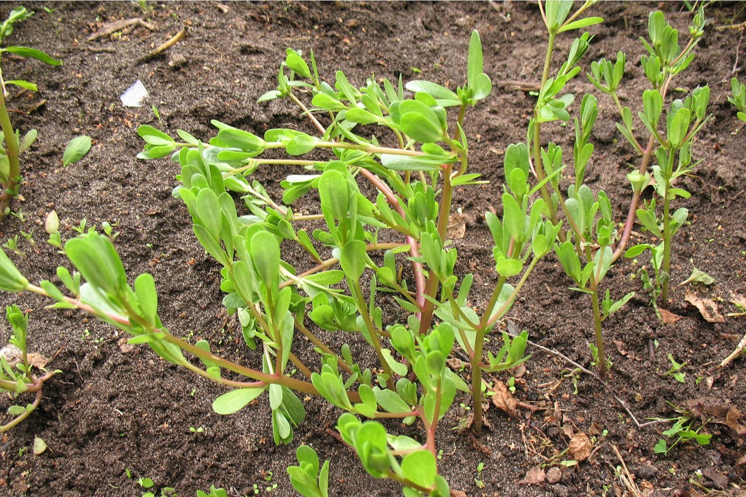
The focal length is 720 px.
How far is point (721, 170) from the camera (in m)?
0.404
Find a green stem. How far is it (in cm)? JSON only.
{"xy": [537, 135], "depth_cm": 34.3}
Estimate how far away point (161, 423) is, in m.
0.324
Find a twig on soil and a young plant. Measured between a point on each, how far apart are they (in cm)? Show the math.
Twig on soil: pixel (586, 372), depth ≈ 33.6 cm
Young plant: pixel (587, 231), depth ≈ 30.8 cm
Difference in the image plane ≈ 6.5 cm
Depth difference = 33.6 - 30.8 = 2.8 cm
Straight-line distance = √(difference in the image plane² + depth difference²) = √(6.5² + 2.8²) = 7.1 cm
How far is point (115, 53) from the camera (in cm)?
46.5
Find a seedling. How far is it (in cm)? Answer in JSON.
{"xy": [663, 141], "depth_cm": 32.1}
